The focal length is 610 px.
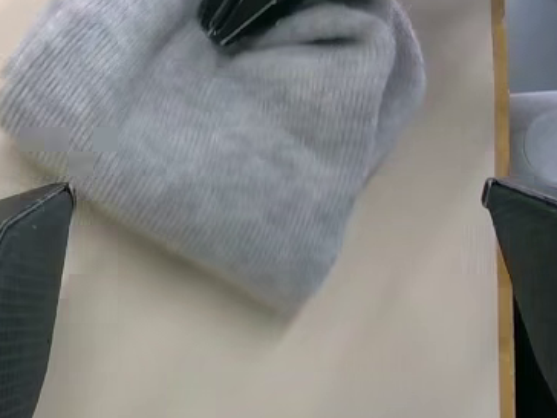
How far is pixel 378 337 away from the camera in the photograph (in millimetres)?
143

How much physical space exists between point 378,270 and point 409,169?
0.092ft

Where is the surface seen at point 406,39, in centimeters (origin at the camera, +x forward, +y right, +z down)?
(15.9, 3.4, -4.5)

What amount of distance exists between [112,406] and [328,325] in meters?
0.05

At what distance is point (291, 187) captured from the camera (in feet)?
0.45

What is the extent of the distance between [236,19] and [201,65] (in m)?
0.01

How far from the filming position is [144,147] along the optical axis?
0.12 m

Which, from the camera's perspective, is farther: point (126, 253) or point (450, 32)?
point (450, 32)

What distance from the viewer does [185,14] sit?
0.13m

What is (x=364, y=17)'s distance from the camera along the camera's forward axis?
14.6 centimetres

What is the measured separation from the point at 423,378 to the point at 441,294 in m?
0.02

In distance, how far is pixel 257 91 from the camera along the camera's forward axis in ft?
0.45

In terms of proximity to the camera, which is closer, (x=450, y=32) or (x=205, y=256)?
(x=205, y=256)

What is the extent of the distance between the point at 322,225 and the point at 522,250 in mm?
50

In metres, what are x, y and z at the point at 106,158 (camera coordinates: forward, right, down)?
(0.116, -0.034, -0.010)

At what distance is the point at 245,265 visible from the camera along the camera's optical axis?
129mm

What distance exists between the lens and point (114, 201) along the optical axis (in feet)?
0.39

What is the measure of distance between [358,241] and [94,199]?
6.2cm

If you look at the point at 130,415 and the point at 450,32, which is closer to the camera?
the point at 130,415

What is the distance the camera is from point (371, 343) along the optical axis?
14.2 centimetres

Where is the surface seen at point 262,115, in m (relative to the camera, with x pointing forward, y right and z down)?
(0.135, -0.004, -0.021)
